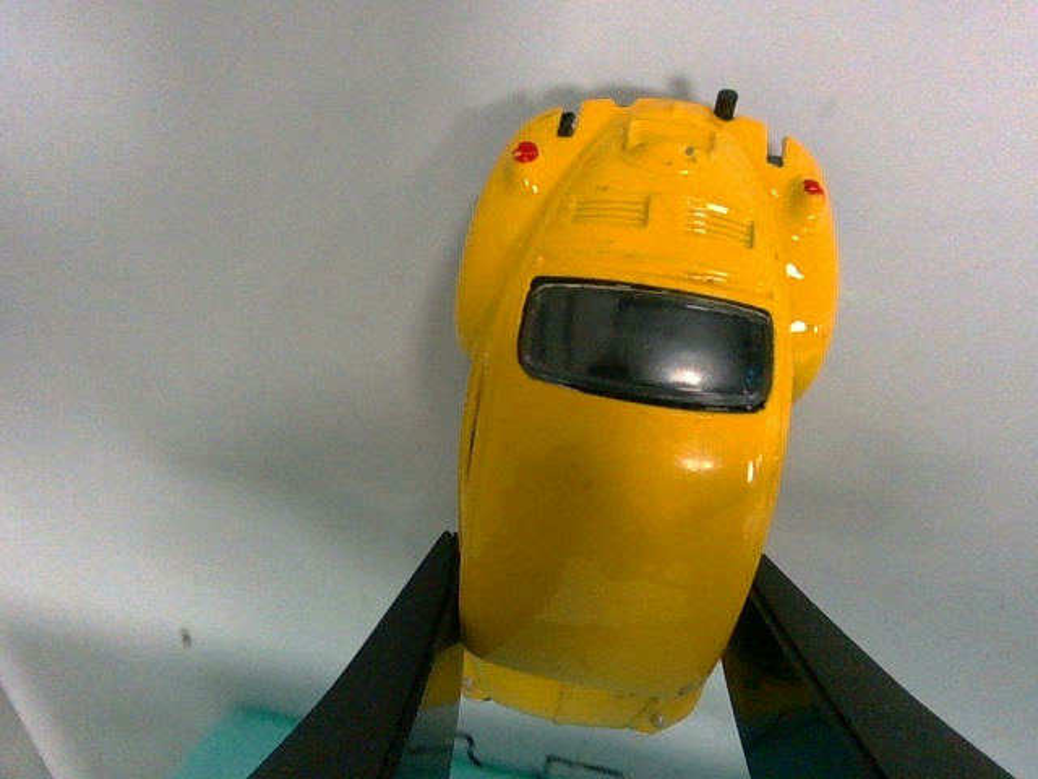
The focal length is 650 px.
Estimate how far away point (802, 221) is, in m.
0.077
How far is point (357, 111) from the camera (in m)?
0.096
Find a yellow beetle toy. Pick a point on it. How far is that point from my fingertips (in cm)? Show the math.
Where the fingertips would meet: pixel (575, 535), depth ≈ 10.2 cm
Yellow beetle toy: pixel (634, 421), depth ≈ 6.7 cm
Forward = object depth - fingertip depth = 6.7 - 10.2 = -3.5 cm
Right of the fingertips ≈ 0.3 cm
Down from the fingertips ≈ -1.9 cm
Total distance = sqrt(forward^2 + right^2 + down^2) = sqrt((-3.5)^2 + 0.3^2 + (-1.9)^2) = 4.0 cm
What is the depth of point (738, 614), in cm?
7.6
